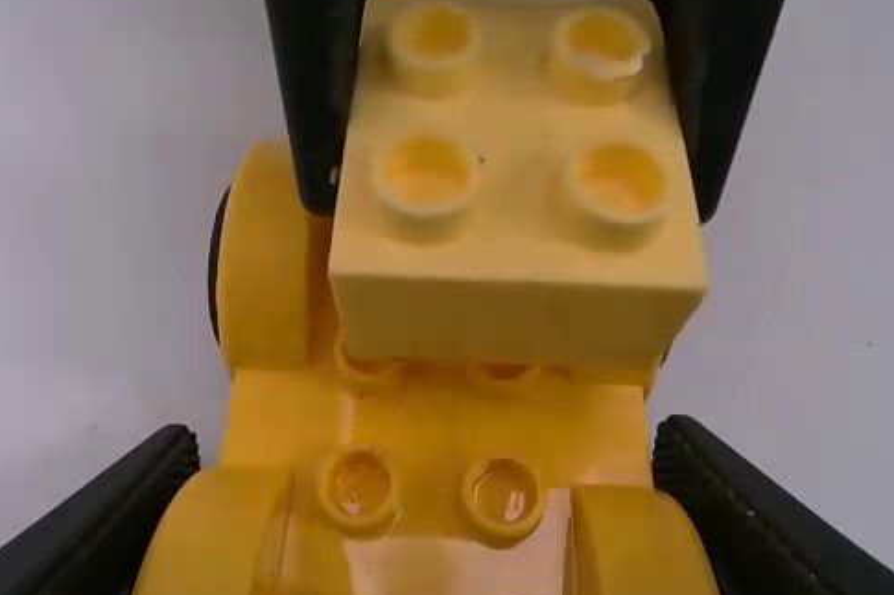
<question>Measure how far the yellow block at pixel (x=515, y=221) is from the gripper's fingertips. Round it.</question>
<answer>The gap is 5 centimetres.</answer>
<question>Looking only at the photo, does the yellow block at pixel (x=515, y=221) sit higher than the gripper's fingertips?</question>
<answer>Yes.</answer>
